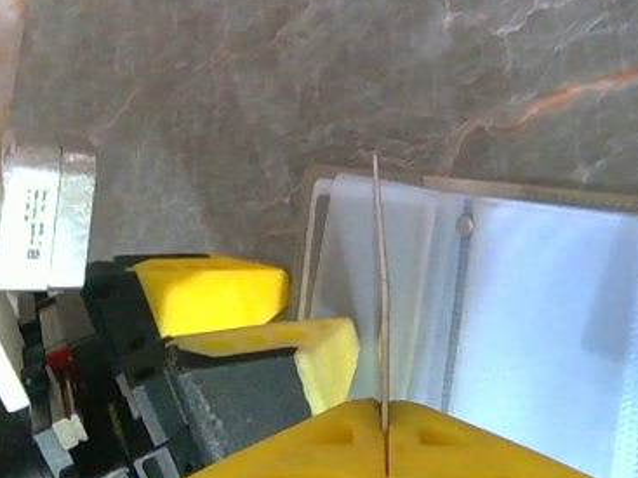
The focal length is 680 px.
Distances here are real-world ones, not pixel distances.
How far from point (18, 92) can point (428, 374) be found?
0.493m

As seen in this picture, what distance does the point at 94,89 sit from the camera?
46.8 centimetres

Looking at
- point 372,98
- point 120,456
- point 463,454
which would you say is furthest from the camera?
point 372,98

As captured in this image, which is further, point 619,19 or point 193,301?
point 193,301

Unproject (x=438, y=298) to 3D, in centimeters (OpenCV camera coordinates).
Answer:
(3.9, 1.9, 22.2)

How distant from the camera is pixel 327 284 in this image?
0.270 metres

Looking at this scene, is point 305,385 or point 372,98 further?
point 372,98

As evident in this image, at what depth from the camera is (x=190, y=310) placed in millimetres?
278

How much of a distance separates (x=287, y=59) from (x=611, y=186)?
16.7 centimetres

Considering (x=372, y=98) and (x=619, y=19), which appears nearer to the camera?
(x=619, y=19)

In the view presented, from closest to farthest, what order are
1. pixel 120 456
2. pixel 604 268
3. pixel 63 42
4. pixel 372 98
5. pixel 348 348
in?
pixel 604 268 < pixel 120 456 < pixel 348 348 < pixel 372 98 < pixel 63 42

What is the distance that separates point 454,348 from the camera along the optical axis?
217 millimetres

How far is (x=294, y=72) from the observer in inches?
11.84

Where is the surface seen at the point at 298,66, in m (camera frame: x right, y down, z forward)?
(-0.009, -0.076, 0.299)

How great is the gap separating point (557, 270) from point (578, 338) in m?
0.020

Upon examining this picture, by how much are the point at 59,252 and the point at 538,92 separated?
151 mm

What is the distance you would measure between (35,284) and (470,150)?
140 mm

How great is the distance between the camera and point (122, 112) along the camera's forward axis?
1.420 feet

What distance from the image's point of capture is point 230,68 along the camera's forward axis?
13.44 inches

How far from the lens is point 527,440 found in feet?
0.642

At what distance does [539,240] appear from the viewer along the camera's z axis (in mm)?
195

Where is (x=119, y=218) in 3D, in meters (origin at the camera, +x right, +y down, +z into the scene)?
(-0.120, -0.014, 0.429)

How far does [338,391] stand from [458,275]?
54 mm
